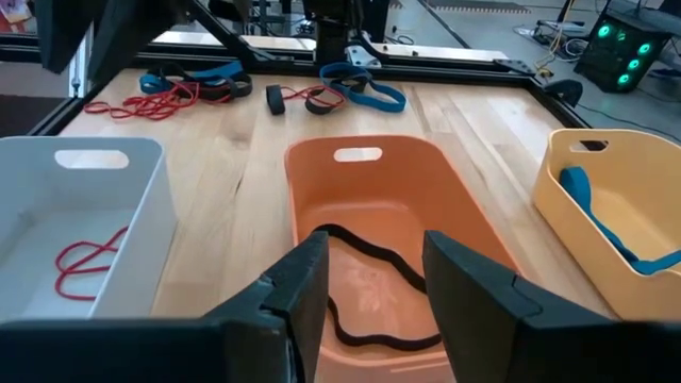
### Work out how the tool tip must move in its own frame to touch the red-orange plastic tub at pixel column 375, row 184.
Right: 2.5 cm, down: 6.4 cm and forward: 23.9 cm

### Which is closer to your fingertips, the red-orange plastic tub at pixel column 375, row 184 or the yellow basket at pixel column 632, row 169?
The red-orange plastic tub

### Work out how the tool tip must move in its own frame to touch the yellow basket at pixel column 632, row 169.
Right: 31.9 cm, down: 5.9 cm and forward: 27.5 cm

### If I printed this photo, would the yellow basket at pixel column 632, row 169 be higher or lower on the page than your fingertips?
Higher

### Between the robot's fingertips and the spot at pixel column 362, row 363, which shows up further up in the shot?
The robot's fingertips

